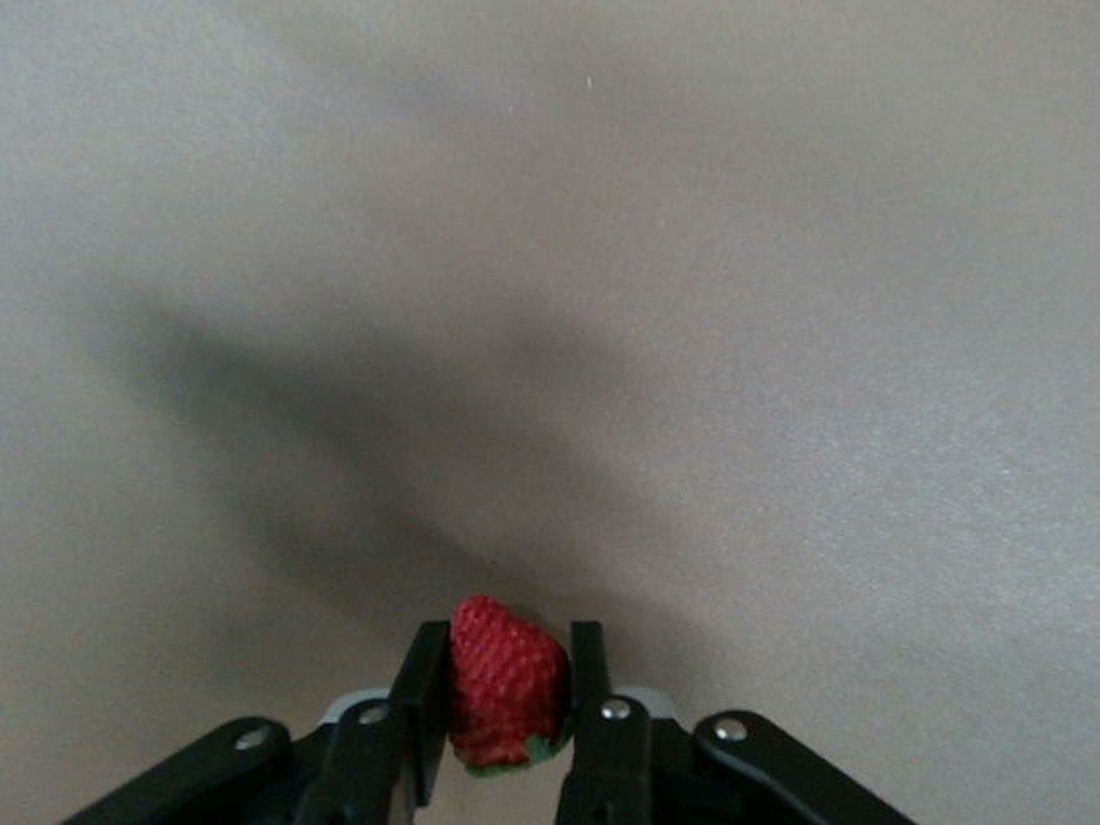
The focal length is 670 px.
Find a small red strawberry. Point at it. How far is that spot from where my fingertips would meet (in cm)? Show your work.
Where the fingertips would meet: at (510, 657), depth ≈ 16.4 cm
Small red strawberry: at (502, 702), depth ≈ 13.5 cm
Forward = object depth − fingertip depth = 13.5 − 16.4 = -2.9 cm
Right of the fingertips ≈ 0.0 cm
Down from the fingertips ≈ -0.1 cm
Straight-line distance = √(forward² + right² + down²) = √((-2.9)² + 0.0² + (-0.1)²) = 2.9 cm
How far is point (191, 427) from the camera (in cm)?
18.4
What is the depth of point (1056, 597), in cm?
15.0
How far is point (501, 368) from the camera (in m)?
0.17
